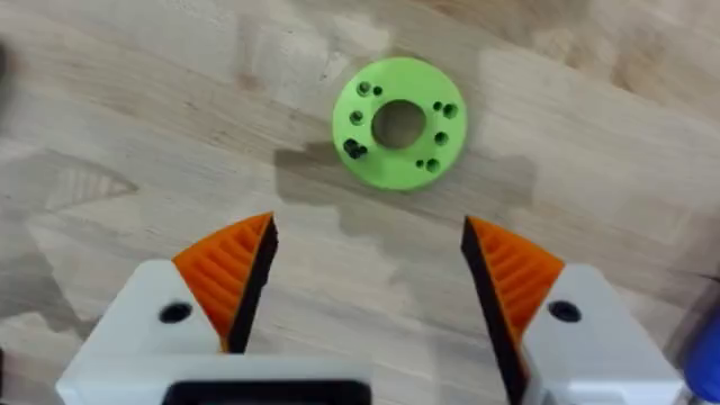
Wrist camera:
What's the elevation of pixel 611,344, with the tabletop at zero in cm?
~21.8cm.
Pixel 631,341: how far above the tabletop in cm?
~21.7cm.
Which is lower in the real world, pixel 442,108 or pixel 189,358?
Pixel 442,108.
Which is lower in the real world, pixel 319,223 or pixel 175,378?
Pixel 319,223.
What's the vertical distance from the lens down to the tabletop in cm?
~28.5cm.
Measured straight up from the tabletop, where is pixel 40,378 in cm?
~0.0cm.
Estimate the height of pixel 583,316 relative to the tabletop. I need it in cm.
~20.9cm.
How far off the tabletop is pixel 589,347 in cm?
~21.8cm.
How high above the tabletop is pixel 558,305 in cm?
~20.3cm.
